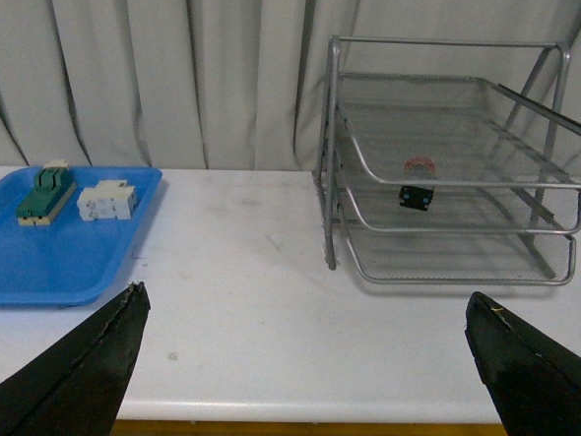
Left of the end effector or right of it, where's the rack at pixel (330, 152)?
right
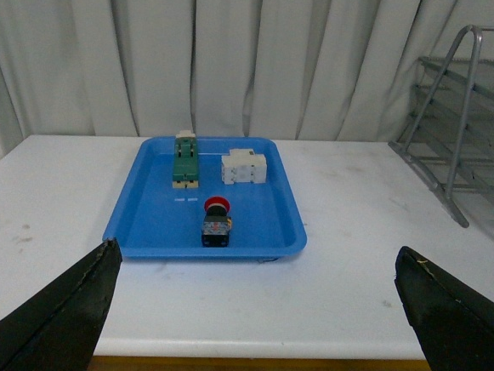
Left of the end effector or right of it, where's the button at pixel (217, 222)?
left
